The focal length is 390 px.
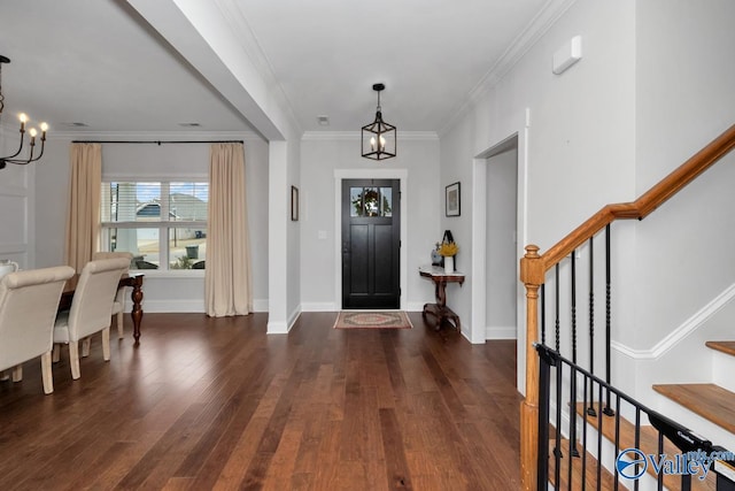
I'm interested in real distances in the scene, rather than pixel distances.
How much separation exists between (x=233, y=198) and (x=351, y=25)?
3421 millimetres

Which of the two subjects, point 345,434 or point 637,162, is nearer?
point 637,162

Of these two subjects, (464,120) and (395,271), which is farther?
(395,271)

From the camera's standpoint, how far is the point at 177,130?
5422mm

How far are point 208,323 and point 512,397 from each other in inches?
150

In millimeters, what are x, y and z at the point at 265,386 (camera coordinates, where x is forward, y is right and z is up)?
(2961, -770, -1071)

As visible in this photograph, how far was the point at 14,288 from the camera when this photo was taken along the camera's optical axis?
2385 millimetres

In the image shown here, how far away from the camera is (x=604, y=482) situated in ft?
5.32

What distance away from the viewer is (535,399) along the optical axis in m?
1.72

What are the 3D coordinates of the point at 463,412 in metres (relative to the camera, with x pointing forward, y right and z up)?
(2.54, 0.62, -1.08)

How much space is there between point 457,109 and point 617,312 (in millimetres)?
3181

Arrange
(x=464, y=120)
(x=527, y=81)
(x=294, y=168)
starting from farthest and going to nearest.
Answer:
(x=294, y=168) > (x=464, y=120) > (x=527, y=81)

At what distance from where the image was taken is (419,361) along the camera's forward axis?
11.5 ft

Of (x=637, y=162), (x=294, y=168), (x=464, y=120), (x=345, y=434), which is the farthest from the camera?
(x=294, y=168)

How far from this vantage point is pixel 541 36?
260cm

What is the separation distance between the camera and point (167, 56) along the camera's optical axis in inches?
124

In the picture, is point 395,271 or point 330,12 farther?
point 395,271

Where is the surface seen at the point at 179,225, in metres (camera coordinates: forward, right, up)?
(5.70, -2.74, 0.28)

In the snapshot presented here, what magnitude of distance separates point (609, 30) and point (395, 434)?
2415mm

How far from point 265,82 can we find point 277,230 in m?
1.69

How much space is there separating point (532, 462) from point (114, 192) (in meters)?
6.14

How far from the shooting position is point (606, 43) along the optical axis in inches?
76.8

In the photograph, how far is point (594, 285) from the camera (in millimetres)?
2037
